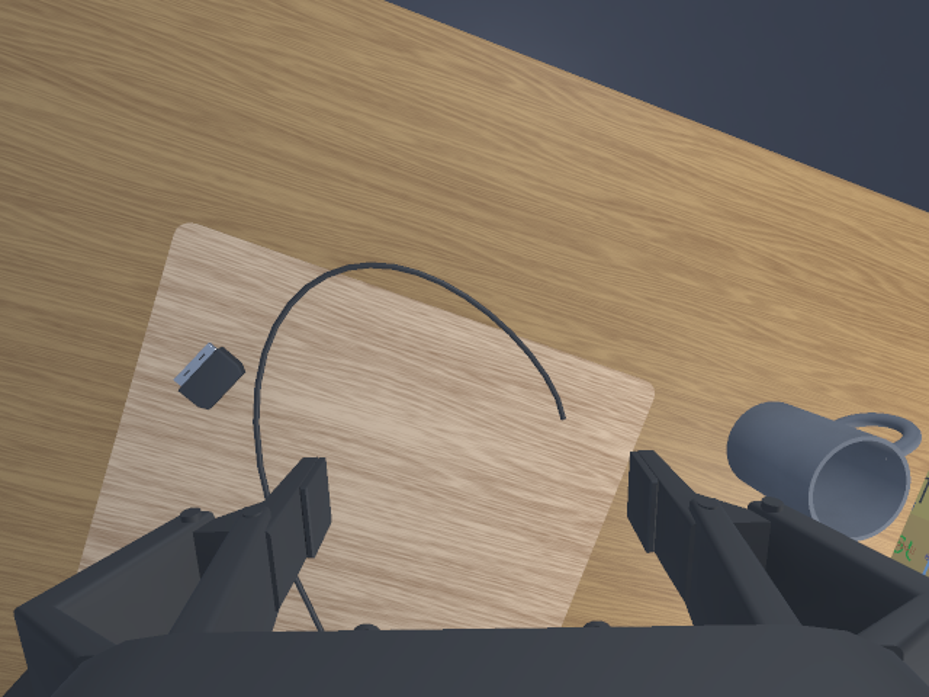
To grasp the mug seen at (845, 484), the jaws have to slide right.
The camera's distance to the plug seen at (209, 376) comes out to 0.340m.
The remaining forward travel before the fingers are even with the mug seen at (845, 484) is 0.195m.
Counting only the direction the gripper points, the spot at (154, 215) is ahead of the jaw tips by 0.192m.
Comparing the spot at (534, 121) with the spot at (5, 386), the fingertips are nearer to the spot at (534, 121).
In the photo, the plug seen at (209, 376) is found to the left of the gripper.
